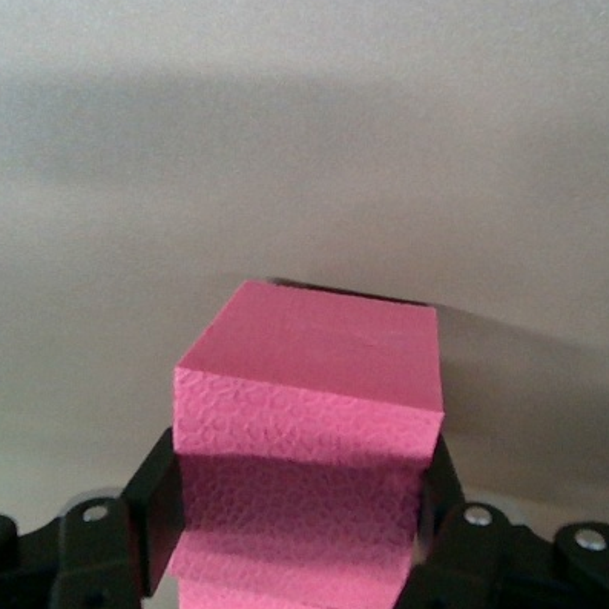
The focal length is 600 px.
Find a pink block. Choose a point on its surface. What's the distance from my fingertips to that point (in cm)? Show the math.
Where the fingertips would meet: at (303, 476), depth ≈ 16.4 cm
Pink block: at (307, 413), depth ≈ 13.1 cm
Ahead = object depth − fingertip depth = 13.1 − 16.4 = -3.3 cm
Right of the fingertips ≈ 0.3 cm
Down from the fingertips ≈ -2.7 cm
Straight-line distance = √(ahead² + right² + down²) = √((-3.3)² + 0.3² + (-2.7)²) = 4.3 cm
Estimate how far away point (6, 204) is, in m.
0.200
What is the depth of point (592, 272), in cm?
17.0
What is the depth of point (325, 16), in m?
0.159
